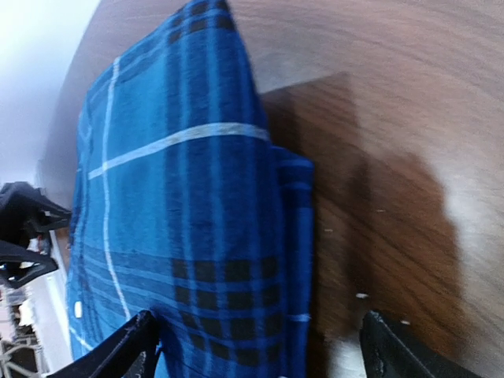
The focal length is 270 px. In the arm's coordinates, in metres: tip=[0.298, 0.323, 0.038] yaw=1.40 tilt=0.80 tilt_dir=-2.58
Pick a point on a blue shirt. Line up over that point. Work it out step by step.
Blue shirt: at (189, 197)
Going straight down, the gripper lands at: (260, 330)
Error right in the image ≈ -0.001 m
Error up in the image ≈ 0.048 m
Image right, in the arm's axes = (cos(yaw), sin(yaw)) = (cos(1.40), sin(1.40)) = (0.170, 0.985)
Image up, in the arm's axes = (-sin(yaw), cos(yaw)) = (-0.985, 0.170)
Move = error right × image right + error up × image up = -0.001 × (0.170, 0.985) + 0.048 × (-0.985, 0.170) = (-0.047, 0.007) m
New position = tip + move = (0.298, 0.323) + (-0.047, 0.007) = (0.251, 0.330) m
Distance to move = √((-0.047)² + 0.007²) = 0.048 m
Already lined up (within 0.02 m)? 0.048 ≥ 0.02, so no
